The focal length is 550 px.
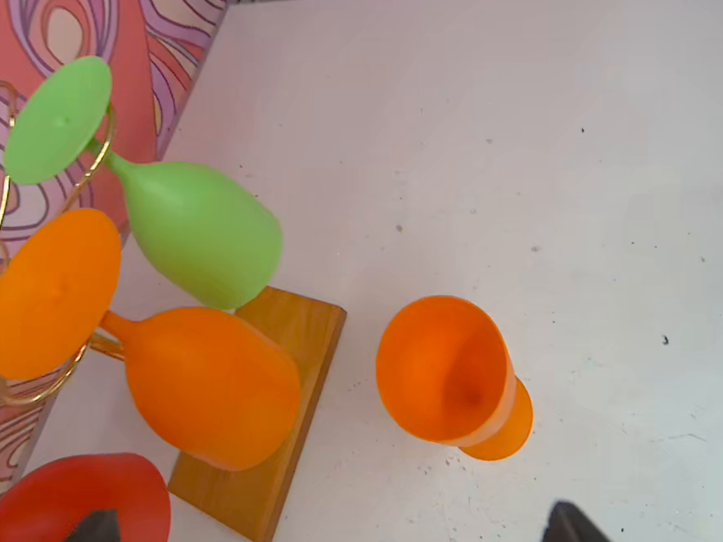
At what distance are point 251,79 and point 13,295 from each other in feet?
1.895

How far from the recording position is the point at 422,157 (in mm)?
606

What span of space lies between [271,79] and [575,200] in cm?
42.9

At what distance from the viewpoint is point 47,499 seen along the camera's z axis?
0.984 feet

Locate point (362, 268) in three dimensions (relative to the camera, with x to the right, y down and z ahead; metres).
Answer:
(-0.002, -0.005, 0.583)

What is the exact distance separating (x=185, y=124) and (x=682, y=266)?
2.055 ft

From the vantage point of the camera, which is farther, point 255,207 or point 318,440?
point 318,440

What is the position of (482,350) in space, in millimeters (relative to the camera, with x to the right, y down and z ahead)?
(79, 48, 379)

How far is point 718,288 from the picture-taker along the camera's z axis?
466mm

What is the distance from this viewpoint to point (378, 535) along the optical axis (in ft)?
1.596

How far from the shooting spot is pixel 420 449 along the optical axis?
0.499 m

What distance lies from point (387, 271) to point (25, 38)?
1.629ft

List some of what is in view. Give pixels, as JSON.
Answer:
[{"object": "loose orange wine glass", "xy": [449, 373]}]

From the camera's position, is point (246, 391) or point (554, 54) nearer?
point (246, 391)

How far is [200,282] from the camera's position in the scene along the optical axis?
35.9cm

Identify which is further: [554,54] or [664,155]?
[554,54]

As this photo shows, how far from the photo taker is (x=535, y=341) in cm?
49.9

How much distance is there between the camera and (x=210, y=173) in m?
0.350
